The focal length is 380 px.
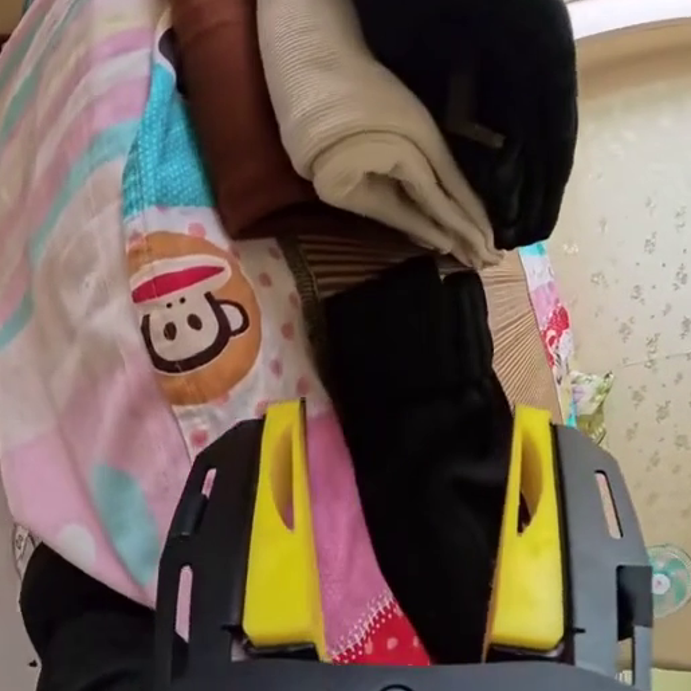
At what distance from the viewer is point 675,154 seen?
1.14 metres

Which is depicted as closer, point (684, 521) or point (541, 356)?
point (541, 356)

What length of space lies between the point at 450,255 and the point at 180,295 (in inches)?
12.70

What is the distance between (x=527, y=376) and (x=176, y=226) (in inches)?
26.56

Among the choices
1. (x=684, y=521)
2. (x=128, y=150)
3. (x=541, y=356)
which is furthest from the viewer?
(x=684, y=521)

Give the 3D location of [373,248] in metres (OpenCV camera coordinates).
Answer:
(0.021, -0.077, 0.300)

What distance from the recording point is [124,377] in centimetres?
16.5

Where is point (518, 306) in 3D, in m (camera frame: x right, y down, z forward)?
(0.370, -0.093, 0.767)

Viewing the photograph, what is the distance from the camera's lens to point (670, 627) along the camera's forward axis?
1255 mm

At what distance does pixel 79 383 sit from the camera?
0.576 ft

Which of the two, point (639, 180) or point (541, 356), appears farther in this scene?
point (639, 180)

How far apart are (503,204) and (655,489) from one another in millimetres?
1930

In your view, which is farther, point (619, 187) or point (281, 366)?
point (619, 187)

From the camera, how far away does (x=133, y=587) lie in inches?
7.43

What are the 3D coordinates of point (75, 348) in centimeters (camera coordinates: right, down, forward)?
(-13.9, -0.4, 17.2)

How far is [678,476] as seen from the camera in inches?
50.07

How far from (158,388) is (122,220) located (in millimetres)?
79

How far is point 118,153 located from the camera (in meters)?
0.15

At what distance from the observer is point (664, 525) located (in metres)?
1.31

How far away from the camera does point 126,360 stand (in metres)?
0.16

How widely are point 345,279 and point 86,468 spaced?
0.650ft

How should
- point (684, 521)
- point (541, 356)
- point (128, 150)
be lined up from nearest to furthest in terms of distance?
point (128, 150) < point (541, 356) < point (684, 521)

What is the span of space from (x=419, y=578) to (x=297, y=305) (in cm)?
17.8
